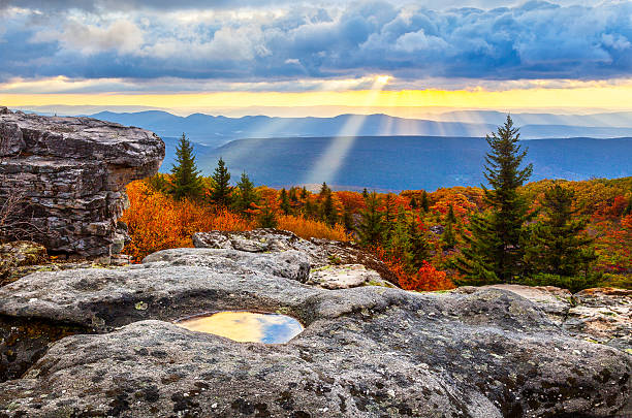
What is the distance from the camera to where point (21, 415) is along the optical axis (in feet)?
10.6

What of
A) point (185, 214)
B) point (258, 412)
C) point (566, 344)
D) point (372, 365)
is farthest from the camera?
point (185, 214)

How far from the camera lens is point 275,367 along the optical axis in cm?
412

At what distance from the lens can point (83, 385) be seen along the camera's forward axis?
368cm

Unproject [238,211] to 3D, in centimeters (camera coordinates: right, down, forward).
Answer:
(-799, 21, 4128)

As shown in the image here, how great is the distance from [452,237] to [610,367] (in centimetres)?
4943

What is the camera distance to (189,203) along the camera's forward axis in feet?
117

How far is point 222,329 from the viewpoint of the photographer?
5.86 meters

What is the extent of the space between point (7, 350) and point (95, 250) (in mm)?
10106

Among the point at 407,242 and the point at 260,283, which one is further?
the point at 407,242

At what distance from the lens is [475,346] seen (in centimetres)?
553

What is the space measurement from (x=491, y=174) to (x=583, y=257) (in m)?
10.8

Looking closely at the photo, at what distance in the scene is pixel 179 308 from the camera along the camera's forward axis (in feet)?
21.3

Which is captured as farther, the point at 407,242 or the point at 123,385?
the point at 407,242

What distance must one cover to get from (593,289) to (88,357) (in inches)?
421

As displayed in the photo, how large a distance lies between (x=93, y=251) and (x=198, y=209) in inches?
805

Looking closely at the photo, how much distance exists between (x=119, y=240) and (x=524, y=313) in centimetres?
1489

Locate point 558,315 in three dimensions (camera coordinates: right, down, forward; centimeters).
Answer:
(477, 210, 794)

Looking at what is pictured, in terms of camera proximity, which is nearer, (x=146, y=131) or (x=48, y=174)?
(x=48, y=174)

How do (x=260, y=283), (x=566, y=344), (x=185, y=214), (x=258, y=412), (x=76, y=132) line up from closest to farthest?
(x=258, y=412)
(x=566, y=344)
(x=260, y=283)
(x=76, y=132)
(x=185, y=214)

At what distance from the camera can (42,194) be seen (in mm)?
13562

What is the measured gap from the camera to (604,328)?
22.7 feet

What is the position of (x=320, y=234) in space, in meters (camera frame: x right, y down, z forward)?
(0.33, 1.82, 28.38)
